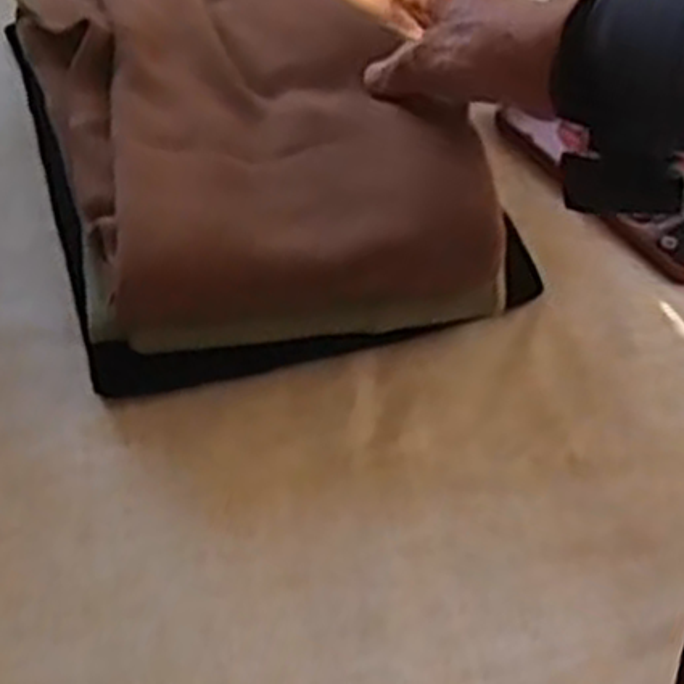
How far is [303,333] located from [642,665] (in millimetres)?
229

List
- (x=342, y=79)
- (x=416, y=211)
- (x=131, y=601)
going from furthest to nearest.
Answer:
1. (x=342, y=79)
2. (x=416, y=211)
3. (x=131, y=601)

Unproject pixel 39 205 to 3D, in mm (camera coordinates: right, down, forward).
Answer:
(-176, -80, 677)

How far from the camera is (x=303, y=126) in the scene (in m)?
0.64

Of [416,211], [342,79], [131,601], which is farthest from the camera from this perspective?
[342,79]

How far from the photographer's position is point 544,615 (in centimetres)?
53.9

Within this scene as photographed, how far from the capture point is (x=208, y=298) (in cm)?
57.8

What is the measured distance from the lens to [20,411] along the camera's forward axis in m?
0.59

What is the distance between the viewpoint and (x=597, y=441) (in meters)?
0.60

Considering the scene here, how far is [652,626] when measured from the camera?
532 millimetres

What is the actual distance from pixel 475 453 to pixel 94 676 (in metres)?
0.22

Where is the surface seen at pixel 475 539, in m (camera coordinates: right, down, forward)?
(0.065, 0.096, 0.564)

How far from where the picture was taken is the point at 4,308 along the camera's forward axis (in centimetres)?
63.2

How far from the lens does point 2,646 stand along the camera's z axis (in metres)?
0.51

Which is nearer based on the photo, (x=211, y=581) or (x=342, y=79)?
(x=211, y=581)

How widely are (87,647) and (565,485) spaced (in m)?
0.24

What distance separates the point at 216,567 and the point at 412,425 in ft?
0.42

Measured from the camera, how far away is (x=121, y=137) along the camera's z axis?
61.5 cm

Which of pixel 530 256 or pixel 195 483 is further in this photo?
pixel 530 256

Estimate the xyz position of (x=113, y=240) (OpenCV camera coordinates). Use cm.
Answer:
(-11.3, -5.0, 57.4)

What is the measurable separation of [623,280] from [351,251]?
0.17 metres

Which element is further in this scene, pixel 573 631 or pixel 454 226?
pixel 454 226

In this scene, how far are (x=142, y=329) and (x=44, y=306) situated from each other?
82 millimetres
